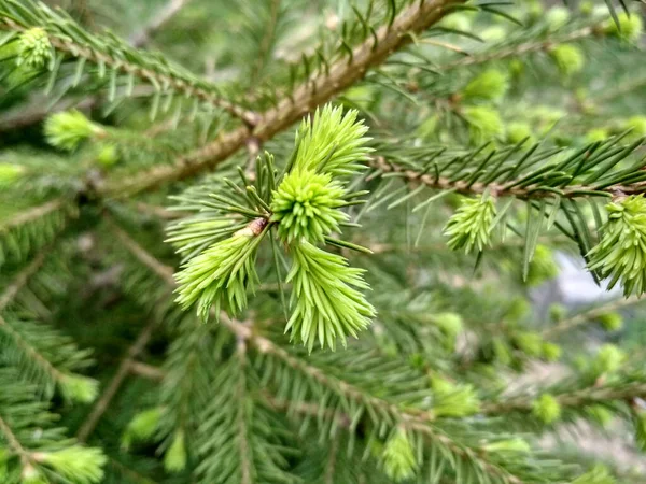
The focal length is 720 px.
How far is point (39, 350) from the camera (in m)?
0.295
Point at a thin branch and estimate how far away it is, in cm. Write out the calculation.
Location: (518, 50)
Edges: (437, 69), (595, 30)
Size in pixels = sqrt((595 - 437)^2 + (69 - 30)^2) = 163 px
Physical size: about 7.5 cm
Depth = focal length * physical size / size in pixels = 720 * 7.5 / 163 = 33.1 cm
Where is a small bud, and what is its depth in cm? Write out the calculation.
Location: (308, 207)
Edges: (278, 231), (336, 182)
Size in pixels = sqrt((336 - 278)^2 + (231 - 182)^2) = 76 px
Physical size: about 2.1 cm
Depth = focal length * physical size / size in pixels = 720 * 2.1 / 76 = 19.9 cm
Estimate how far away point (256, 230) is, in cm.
20.7
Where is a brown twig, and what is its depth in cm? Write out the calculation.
Location: (115, 383)
Edges: (79, 441), (154, 321)
Size in pixels = sqrt((154 - 79)^2 + (441 - 321)^2) = 142 px
Physical size: about 7.4 cm
Depth = focal length * physical size / size in pixels = 720 * 7.4 / 142 = 37.5 cm
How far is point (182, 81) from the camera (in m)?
0.269
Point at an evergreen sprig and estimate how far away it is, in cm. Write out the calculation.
Location: (325, 298)
Edges: (311, 244), (335, 347)
Size in pixels = sqrt((335 - 311)^2 + (347 - 244)^2) = 106 px
Physical size: about 3.0 cm
Depth = focal length * physical size / size in pixels = 720 * 3.0 / 106 = 20.4 cm
